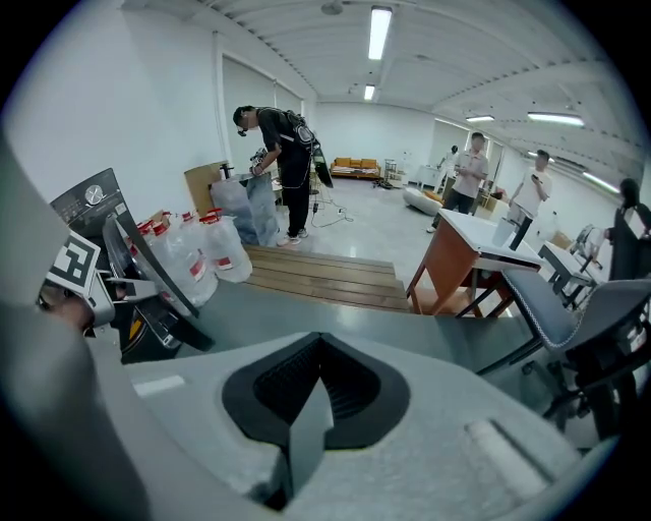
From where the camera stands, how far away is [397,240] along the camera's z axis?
6.276 feet

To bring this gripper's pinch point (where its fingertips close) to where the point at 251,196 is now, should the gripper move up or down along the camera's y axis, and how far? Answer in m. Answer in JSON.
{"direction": "up", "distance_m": 0.639}

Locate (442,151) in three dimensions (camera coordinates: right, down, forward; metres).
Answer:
(4.021, -3.569, 3.788)

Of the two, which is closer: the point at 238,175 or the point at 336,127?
the point at 238,175

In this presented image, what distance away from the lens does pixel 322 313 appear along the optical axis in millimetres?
774

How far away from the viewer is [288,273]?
3.827 feet

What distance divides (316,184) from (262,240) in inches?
102.94

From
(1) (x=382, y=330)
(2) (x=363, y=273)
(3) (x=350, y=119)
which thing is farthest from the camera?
(3) (x=350, y=119)

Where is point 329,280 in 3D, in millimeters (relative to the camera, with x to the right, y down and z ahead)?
(38, 172, 1111)

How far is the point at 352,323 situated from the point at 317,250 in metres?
1.069

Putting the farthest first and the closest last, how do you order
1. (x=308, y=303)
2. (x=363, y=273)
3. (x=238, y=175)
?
1. (x=238, y=175)
2. (x=363, y=273)
3. (x=308, y=303)

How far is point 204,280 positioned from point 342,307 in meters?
0.818

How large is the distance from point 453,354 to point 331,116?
6.149 metres

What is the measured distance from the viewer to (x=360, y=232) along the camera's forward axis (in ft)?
6.716

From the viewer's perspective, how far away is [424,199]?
2611 millimetres

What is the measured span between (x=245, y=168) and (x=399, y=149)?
4.843m

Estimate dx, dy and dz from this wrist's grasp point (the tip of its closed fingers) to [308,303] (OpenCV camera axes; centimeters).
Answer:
(-7.7, 20.8, 72.4)

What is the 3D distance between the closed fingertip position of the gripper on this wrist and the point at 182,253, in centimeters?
87.5

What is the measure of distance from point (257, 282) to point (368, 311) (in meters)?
0.784

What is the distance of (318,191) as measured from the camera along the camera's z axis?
3561 mm

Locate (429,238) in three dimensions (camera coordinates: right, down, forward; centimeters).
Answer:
(157.0, -27.0, 200.9)

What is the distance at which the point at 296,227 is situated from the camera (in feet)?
5.485

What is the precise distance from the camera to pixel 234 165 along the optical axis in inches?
68.04

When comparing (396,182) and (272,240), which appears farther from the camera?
(396,182)

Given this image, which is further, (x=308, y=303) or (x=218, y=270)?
(x=218, y=270)

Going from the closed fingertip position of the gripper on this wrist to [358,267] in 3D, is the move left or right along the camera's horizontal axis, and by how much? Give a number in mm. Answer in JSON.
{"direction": "right", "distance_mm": 307}

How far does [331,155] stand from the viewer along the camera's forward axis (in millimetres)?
4854
